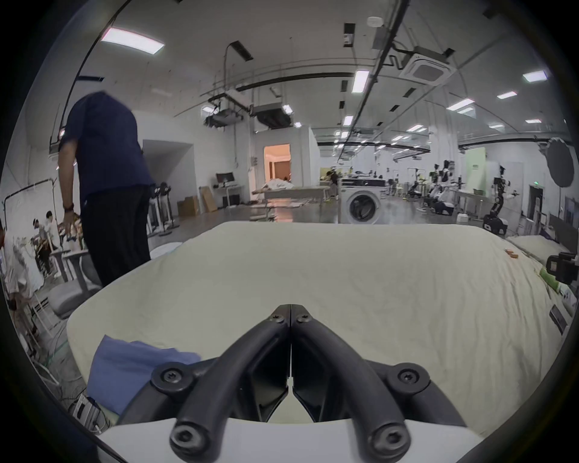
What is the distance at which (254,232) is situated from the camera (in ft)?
3.075

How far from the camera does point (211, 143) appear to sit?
5.353m

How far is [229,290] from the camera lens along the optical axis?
438 mm

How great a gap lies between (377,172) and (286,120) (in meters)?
4.555

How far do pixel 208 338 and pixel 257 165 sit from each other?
7630 millimetres

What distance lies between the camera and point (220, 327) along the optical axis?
30.8 cm

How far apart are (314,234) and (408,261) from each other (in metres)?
0.477

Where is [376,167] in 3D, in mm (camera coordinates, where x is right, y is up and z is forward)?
(3921, 2931, 6810)

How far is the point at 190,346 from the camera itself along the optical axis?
0.249 m

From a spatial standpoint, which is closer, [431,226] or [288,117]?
[431,226]

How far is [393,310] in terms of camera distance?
324 millimetres

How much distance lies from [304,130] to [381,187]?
18.683 ft

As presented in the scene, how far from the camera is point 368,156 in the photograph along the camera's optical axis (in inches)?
269.31

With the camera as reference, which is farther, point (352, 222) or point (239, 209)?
point (239, 209)

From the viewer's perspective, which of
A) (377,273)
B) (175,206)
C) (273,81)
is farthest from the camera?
(175,206)

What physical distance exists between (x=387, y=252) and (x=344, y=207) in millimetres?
1584

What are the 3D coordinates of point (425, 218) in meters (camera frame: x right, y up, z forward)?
(3.354, 0.329, 3.361)

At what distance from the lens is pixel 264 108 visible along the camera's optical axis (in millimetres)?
4891

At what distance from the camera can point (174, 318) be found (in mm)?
313

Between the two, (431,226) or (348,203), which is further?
(348,203)

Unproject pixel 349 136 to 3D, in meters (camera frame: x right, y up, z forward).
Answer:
(2.818, 4.556, 7.011)

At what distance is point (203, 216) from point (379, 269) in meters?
5.272

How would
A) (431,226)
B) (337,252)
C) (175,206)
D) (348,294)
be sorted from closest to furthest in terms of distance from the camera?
(348,294) → (337,252) → (431,226) → (175,206)
